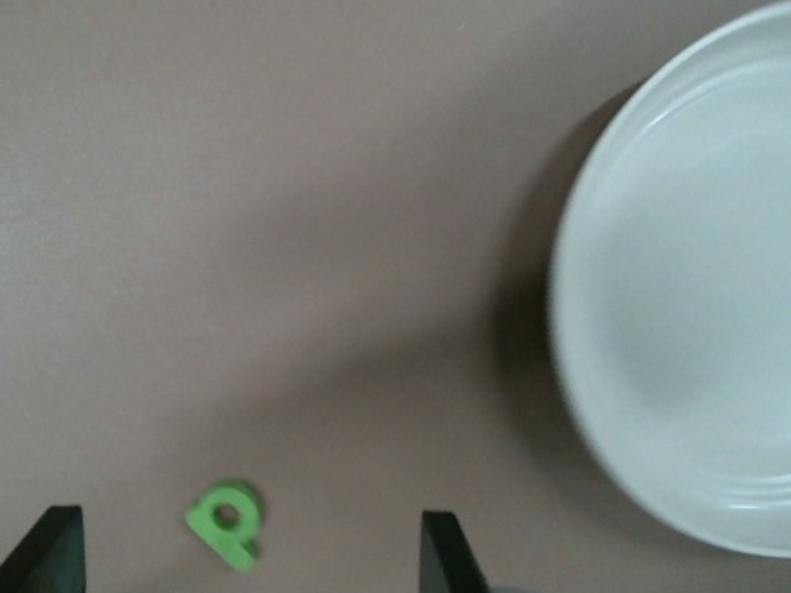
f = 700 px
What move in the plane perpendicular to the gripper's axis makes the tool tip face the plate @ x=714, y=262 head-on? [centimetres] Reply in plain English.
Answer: Translate 16.6 centimetres to the right and 5.6 centimetres up.
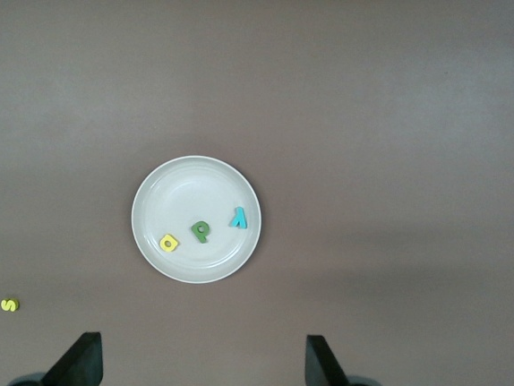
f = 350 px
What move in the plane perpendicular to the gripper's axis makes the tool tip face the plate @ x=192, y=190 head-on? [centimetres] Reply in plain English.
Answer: Translate 4.3 centimetres to the left and 5.6 centimetres up.
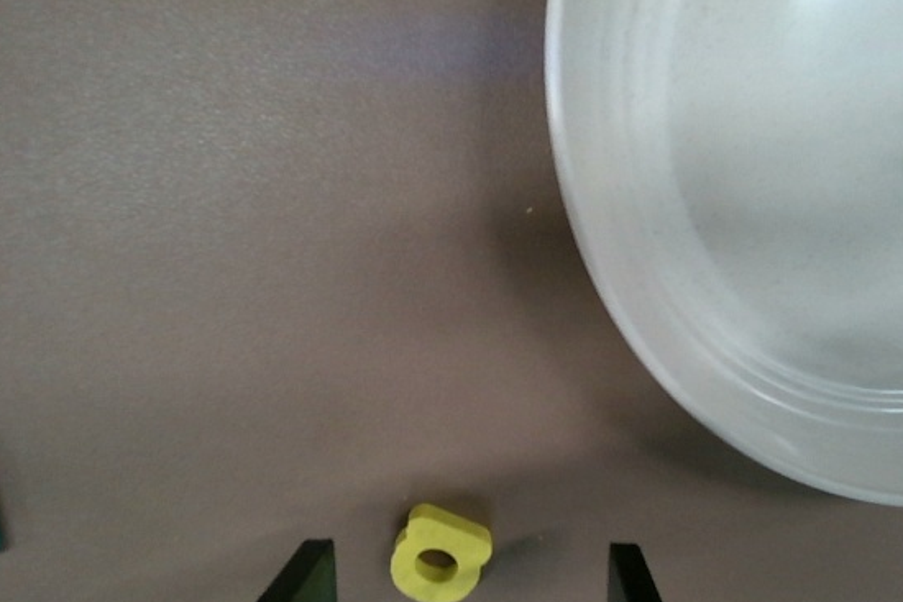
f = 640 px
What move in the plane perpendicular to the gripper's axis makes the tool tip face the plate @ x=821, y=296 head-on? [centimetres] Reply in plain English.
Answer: Translate 8.6 centimetres to the right and 7.1 centimetres up.
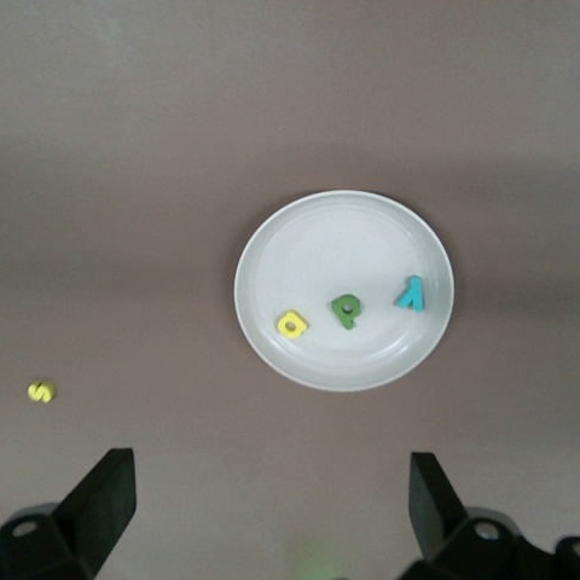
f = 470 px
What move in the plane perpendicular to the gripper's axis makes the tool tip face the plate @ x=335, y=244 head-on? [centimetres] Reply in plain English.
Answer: Translate 3.9 centimetres to the right and 7.2 centimetres up.
